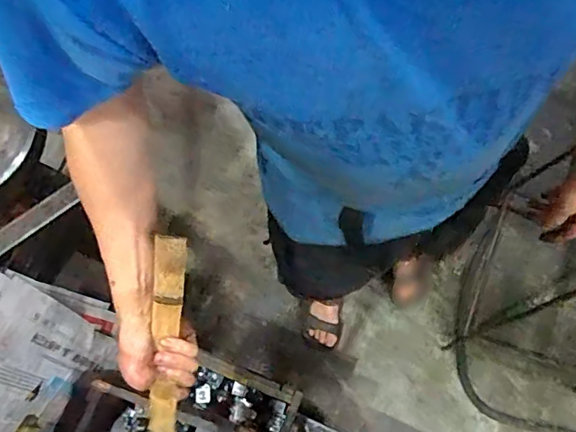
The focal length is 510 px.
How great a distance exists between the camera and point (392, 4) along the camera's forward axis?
252 mm

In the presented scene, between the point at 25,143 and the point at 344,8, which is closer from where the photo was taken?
the point at 344,8

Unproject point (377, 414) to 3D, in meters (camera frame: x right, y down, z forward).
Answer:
(0.232, 0.512, 1.236)

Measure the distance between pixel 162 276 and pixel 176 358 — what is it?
9.8 centimetres

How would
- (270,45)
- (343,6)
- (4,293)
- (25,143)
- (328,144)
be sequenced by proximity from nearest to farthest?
(343,6), (270,45), (328,144), (25,143), (4,293)

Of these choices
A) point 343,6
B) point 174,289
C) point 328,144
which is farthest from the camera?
point 174,289

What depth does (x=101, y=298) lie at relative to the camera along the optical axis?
919mm

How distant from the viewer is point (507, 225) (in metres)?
1.36

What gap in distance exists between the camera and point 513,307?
4.426 feet

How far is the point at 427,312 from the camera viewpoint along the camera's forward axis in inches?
52.74

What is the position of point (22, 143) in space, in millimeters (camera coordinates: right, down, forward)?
(-285, -72, 589)

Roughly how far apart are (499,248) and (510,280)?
92mm

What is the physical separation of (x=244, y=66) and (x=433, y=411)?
117.8cm

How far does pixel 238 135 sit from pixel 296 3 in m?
1.37

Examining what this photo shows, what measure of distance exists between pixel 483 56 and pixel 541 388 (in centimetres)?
122.5

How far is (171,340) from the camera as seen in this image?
1.730 feet

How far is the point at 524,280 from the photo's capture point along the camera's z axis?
136.8cm

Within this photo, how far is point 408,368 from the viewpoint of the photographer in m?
1.28

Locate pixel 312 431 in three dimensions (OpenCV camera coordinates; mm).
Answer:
(55, 473, 1052)

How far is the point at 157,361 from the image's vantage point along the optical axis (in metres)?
0.53

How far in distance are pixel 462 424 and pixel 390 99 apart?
3.809 ft

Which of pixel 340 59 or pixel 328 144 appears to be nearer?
pixel 340 59

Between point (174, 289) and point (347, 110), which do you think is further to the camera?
point (174, 289)
